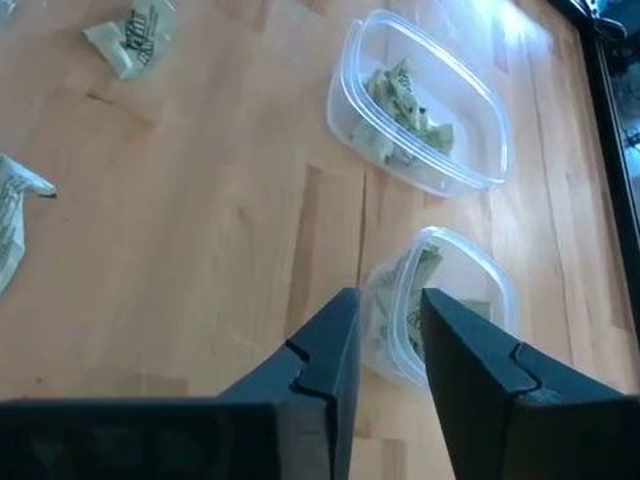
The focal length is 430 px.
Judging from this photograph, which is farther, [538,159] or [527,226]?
[538,159]

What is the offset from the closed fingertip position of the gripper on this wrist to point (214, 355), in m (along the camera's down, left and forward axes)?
(0.037, 0.070, 0.104)

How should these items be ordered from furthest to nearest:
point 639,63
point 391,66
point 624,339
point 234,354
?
point 639,63, point 624,339, point 391,66, point 234,354

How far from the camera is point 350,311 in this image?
0.296 feet

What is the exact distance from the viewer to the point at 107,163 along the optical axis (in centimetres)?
21.3

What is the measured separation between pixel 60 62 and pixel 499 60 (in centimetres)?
40.2

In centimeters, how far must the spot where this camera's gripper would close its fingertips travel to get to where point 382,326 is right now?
12.4

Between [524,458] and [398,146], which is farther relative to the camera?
[398,146]

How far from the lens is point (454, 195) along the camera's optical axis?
32.4 centimetres

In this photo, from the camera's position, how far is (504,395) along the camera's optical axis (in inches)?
2.41

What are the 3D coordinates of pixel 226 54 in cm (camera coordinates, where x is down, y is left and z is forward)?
(-11.1, 5.6, 26.6)

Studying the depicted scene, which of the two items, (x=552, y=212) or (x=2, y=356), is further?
(x=552, y=212)

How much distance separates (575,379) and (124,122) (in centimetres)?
22.3

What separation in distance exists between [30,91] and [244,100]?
0.10 m

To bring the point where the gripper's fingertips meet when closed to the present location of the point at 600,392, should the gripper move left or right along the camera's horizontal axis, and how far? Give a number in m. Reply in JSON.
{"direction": "right", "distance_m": 0.019}

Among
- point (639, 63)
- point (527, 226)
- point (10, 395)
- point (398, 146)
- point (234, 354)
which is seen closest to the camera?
point (10, 395)

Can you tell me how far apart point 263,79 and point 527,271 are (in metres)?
0.26

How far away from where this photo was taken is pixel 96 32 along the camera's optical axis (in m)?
0.22

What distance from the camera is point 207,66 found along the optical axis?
0.26m

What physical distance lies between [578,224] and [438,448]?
0.30 m

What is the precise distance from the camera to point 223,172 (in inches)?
9.53

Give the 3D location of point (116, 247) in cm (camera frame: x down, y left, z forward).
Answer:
(0.3, 9.1, 20.4)

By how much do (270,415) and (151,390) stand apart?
181 mm

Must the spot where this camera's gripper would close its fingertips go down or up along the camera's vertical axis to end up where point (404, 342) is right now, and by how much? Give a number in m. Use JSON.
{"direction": "down", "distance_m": 0.030}

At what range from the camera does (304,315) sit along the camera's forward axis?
24.2 centimetres

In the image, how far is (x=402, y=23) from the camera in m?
0.29

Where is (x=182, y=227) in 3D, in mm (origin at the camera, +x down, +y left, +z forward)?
(-6, 67, 222)
